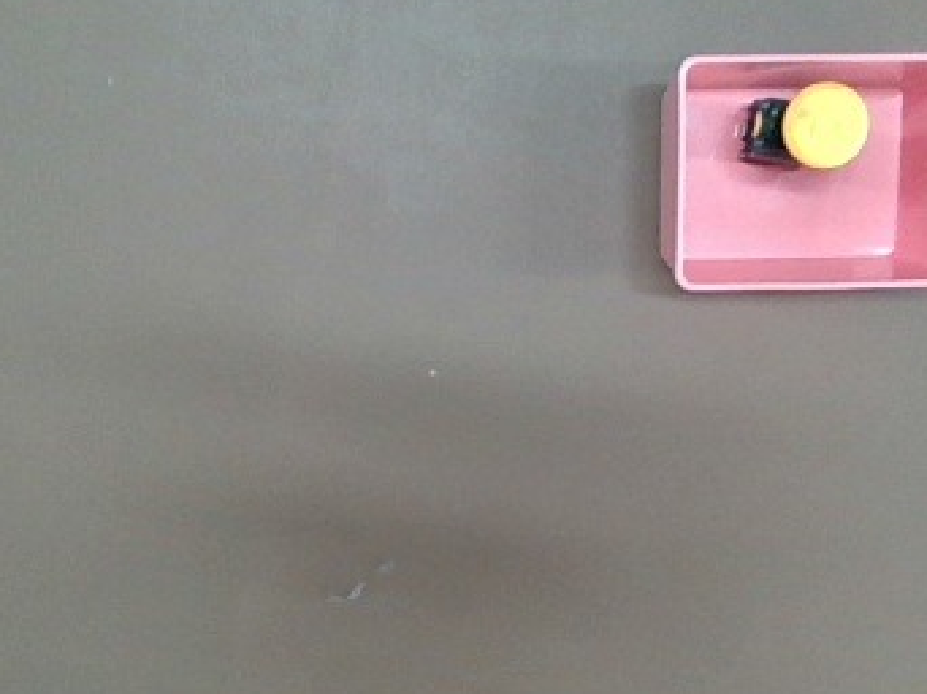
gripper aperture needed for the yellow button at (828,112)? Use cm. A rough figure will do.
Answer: About 4 cm
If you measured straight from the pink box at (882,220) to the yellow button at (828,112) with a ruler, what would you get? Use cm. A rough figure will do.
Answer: About 11 cm
